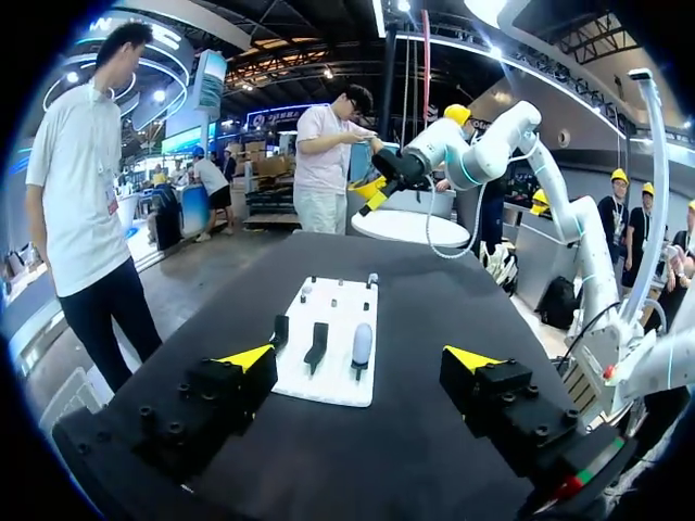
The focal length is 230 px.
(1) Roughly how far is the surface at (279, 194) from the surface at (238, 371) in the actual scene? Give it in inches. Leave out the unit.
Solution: 126.7
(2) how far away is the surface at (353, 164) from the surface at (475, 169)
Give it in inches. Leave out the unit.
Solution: 47.5
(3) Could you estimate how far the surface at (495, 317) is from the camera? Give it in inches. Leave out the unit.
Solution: 15.9
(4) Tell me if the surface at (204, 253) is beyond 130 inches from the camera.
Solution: no
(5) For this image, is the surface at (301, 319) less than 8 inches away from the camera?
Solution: no
